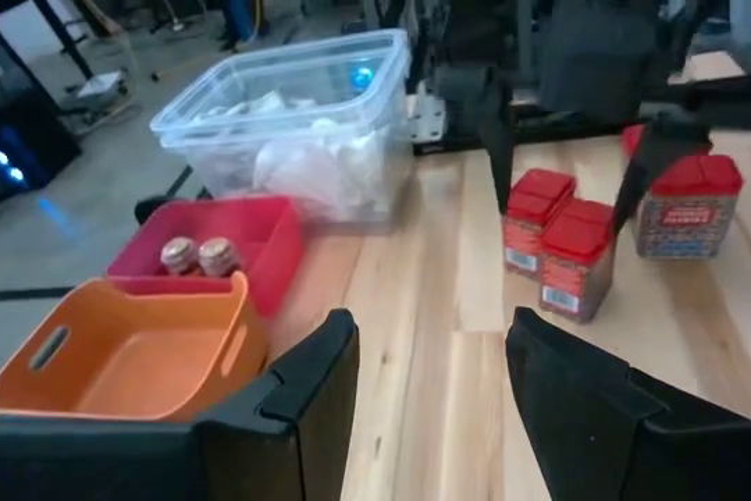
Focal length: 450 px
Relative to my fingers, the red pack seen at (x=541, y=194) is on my right.
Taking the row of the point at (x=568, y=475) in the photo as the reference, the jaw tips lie above it.
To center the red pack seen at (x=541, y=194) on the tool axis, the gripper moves 0.122 m to the right and 0.029 m down.
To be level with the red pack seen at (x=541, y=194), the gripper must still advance 0.290 m.
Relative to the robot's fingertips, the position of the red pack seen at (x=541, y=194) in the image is higher.
